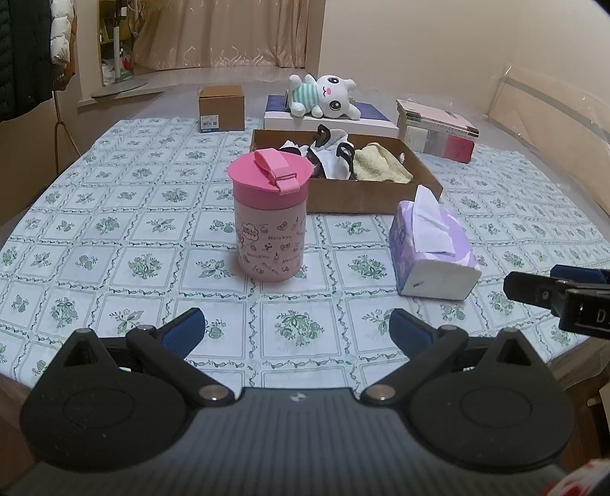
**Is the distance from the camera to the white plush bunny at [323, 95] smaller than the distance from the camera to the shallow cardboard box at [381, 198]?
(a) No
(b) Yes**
a

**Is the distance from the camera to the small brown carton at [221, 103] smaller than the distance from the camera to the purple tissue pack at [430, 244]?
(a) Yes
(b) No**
b

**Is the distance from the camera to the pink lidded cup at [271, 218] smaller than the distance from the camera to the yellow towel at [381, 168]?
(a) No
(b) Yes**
b

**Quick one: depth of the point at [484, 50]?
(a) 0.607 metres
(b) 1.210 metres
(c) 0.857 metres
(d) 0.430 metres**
b

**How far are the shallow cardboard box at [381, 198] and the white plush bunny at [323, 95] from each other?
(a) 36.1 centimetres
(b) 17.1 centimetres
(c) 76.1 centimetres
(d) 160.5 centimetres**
a

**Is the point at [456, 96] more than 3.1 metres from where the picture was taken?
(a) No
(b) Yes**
a

